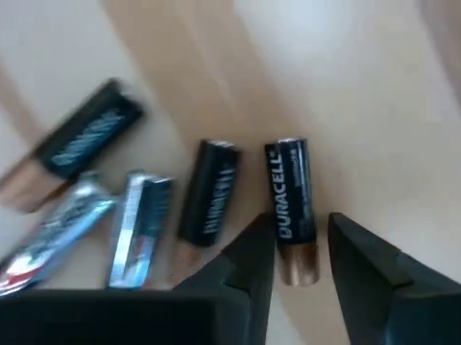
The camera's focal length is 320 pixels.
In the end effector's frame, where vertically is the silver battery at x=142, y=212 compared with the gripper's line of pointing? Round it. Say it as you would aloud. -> up: one centimetre
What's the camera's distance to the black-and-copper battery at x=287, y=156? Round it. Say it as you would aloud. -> ten centimetres
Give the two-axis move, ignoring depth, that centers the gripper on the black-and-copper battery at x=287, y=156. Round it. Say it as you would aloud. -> left: zero centimetres, up: three centimetres
